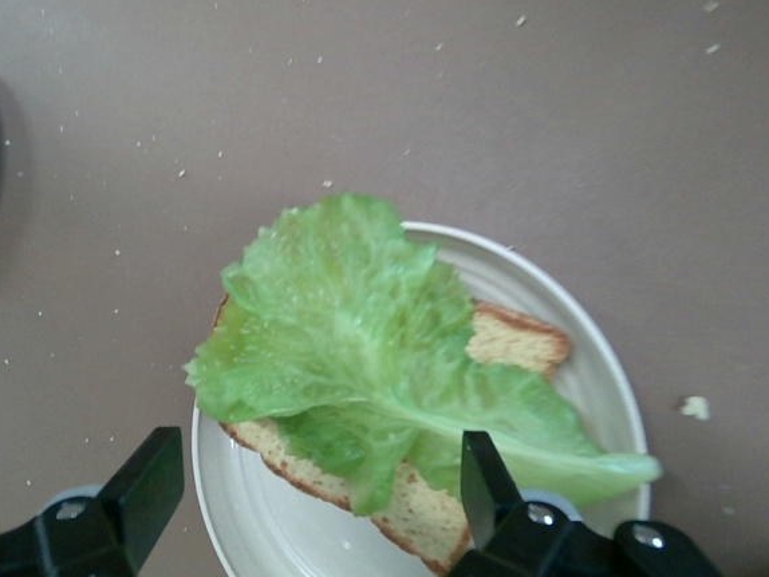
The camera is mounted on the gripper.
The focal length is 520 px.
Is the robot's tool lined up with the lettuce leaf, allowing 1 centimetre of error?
No
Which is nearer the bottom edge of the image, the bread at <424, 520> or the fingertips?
The bread at <424, 520>
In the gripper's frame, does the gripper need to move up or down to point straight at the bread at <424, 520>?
down
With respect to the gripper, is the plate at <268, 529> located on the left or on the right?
left
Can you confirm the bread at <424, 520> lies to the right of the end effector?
Yes
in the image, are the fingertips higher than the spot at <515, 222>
No
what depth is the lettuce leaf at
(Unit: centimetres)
19.8
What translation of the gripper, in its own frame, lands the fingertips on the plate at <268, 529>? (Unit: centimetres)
3.3 to the left / 8.3 down / 8.0 forward
